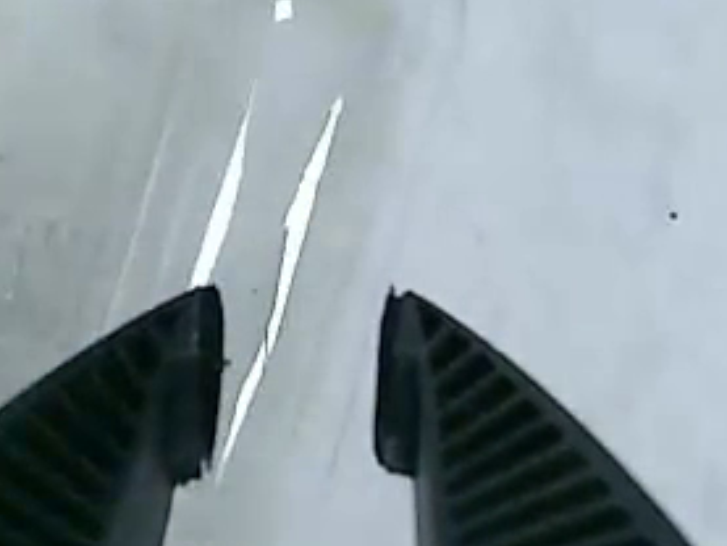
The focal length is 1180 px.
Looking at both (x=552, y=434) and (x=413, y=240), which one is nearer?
(x=552, y=434)

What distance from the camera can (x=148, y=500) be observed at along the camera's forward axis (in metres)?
0.116

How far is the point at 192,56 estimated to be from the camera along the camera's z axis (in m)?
0.193

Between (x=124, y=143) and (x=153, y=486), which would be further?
(x=124, y=143)

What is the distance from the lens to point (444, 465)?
11.2 cm

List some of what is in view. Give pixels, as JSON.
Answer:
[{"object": "clear uncapped bottle", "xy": [318, 74]}]

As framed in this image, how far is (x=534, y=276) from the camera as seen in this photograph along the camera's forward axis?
19.7cm

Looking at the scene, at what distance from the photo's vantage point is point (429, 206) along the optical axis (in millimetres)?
196

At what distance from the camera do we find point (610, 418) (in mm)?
199

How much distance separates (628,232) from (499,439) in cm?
9.1

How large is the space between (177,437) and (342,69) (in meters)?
0.086

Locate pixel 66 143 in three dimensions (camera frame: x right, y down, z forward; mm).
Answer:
(-49, -21, 192)

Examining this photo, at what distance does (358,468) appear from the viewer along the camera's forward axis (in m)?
0.197

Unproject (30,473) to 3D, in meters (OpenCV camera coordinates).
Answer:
(-0.030, 0.018, 0.106)

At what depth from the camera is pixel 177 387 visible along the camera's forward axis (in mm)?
126
